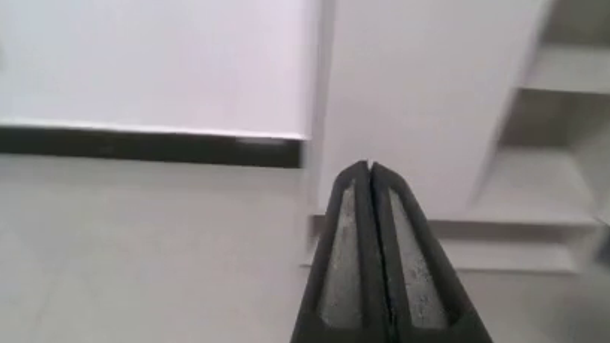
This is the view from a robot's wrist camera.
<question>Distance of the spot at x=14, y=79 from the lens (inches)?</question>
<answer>30.1</answer>
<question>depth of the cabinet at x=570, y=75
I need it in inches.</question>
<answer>23.4</answer>
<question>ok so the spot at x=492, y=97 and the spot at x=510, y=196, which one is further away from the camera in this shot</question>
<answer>spot at x=510, y=196</answer>
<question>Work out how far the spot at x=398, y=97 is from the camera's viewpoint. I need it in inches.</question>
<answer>20.3</answer>
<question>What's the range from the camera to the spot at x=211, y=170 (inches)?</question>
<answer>32.9</answer>
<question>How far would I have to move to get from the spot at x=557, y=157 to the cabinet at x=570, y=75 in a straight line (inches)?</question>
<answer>7.0</answer>
